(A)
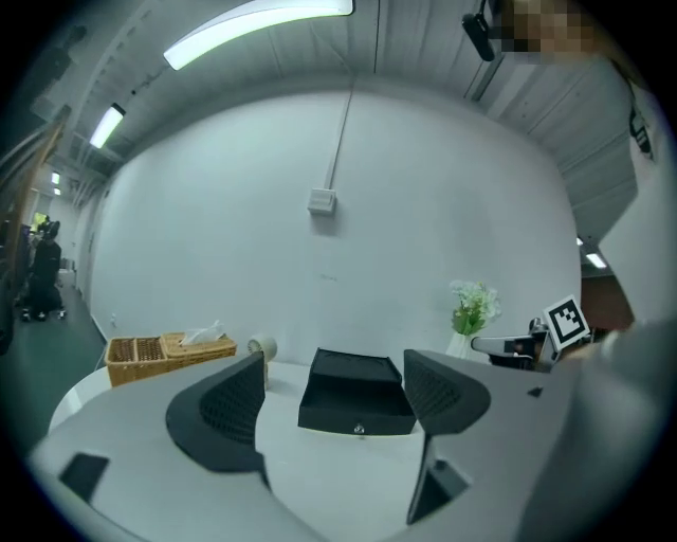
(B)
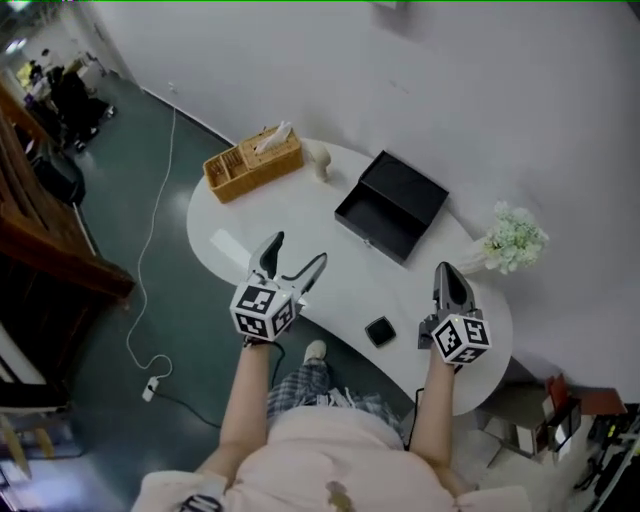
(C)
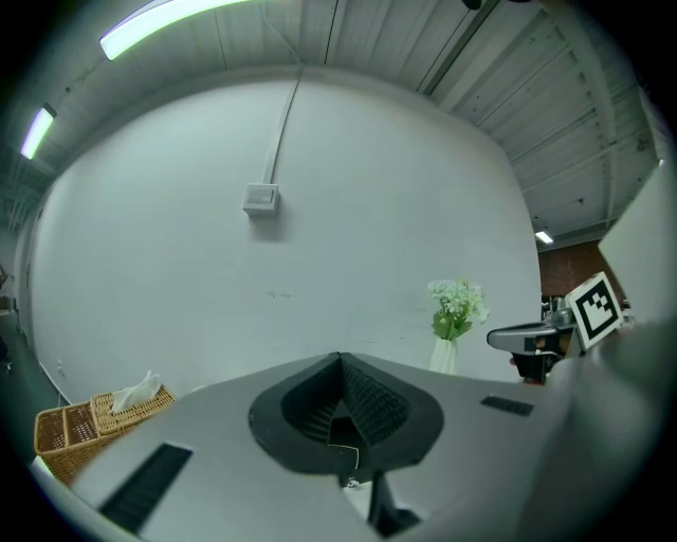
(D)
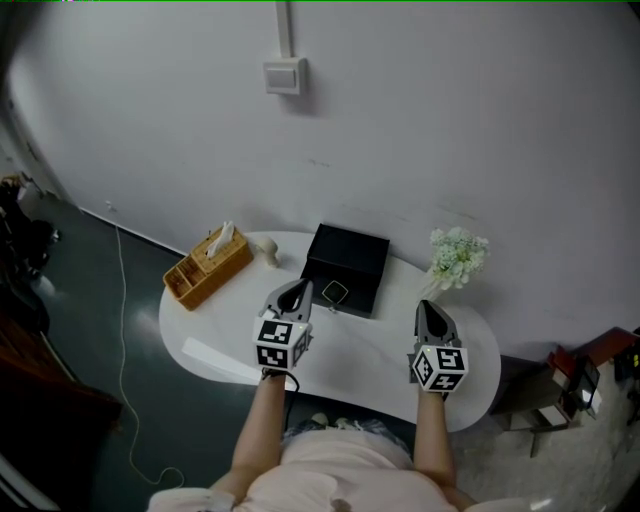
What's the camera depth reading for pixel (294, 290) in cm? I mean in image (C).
42.8 cm

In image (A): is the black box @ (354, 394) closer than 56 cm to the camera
yes

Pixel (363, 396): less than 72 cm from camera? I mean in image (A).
yes

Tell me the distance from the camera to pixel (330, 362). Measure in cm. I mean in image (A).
44.1 cm

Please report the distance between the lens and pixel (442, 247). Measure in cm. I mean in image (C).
53.9 cm

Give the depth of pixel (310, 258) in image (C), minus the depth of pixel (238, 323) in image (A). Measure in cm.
-10.4 cm

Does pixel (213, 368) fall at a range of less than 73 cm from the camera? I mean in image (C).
yes

